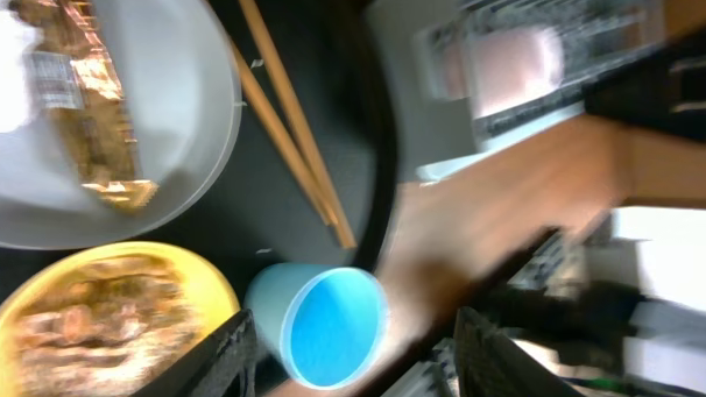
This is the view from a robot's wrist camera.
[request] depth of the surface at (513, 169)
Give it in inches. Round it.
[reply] about 21 inches
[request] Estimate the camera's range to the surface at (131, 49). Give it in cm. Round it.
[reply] about 24 centimetres
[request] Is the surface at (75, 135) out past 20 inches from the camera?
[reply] nope
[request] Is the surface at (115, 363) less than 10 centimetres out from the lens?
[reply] nope
